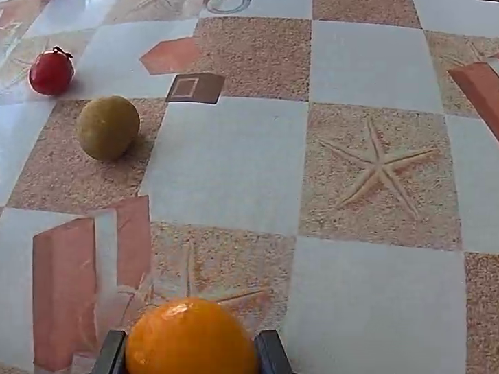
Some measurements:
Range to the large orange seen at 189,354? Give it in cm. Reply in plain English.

Seen from the camera, the large orange seen at 189,354 lies at a depth of 10.2 cm.

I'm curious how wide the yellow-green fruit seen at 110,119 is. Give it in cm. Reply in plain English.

A grasp on the yellow-green fruit seen at 110,119 requires a jaw opening of about 2.7 cm.

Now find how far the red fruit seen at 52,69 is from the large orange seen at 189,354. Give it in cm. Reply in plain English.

The 3D distance between the large orange seen at 189,354 and the red fruit seen at 52,69 comes to 16.0 cm.

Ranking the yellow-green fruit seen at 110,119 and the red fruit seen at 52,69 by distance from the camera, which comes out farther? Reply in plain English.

In terms of distance to the camera, between the yellow-green fruit seen at 110,119 and the red fruit seen at 52,69 the larger belongs to the red fruit.

